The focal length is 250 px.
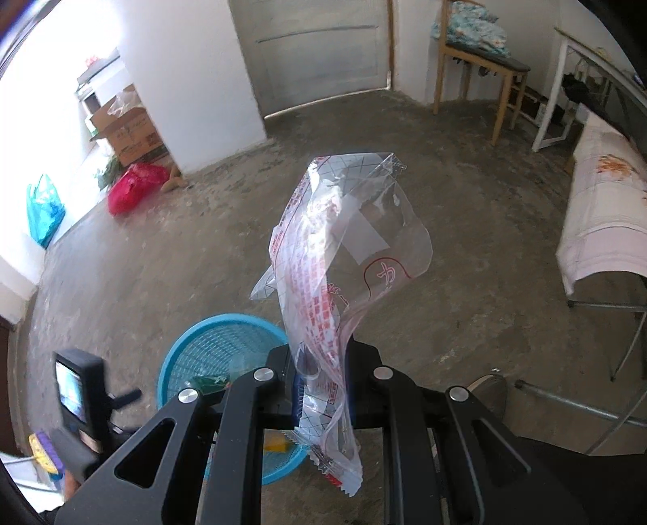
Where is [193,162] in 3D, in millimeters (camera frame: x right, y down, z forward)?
(-573, -460, 941)

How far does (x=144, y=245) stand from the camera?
77.6cm

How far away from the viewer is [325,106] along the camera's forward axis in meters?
1.143

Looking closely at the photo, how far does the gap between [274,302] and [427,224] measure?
479mm

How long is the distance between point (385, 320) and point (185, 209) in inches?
31.69

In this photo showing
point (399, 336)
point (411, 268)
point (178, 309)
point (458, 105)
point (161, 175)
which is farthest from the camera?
point (458, 105)

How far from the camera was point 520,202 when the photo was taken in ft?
2.255

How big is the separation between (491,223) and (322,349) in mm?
812

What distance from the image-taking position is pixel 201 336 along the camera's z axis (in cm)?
35.9

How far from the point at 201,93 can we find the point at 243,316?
90.3 centimetres

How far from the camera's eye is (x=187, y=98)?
699 mm

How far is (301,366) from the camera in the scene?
7.5 centimetres

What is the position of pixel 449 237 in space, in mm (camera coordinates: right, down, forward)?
(367, -80, 644)

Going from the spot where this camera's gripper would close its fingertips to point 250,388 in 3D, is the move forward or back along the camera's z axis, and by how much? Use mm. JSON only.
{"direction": "back", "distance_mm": 62}

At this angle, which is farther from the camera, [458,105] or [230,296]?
[458,105]

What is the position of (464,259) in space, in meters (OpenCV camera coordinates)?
(0.390, -0.016, 0.603)

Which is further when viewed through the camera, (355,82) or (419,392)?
(355,82)

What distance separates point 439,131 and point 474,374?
1.025m

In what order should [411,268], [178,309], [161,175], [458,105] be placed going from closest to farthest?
[411,268], [178,309], [161,175], [458,105]

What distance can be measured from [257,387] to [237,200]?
0.835m

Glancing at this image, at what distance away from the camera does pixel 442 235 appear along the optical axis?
650 mm

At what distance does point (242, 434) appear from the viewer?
4.9cm

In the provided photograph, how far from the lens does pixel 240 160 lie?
3.117 feet

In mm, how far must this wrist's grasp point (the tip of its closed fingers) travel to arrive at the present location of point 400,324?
458

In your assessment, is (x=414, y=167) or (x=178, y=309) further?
(x=414, y=167)

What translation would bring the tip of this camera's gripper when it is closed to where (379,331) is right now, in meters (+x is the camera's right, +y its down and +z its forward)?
(0.130, 0.114, 0.408)

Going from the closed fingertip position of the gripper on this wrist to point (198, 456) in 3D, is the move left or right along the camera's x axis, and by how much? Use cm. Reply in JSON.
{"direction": "left", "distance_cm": 3.5}
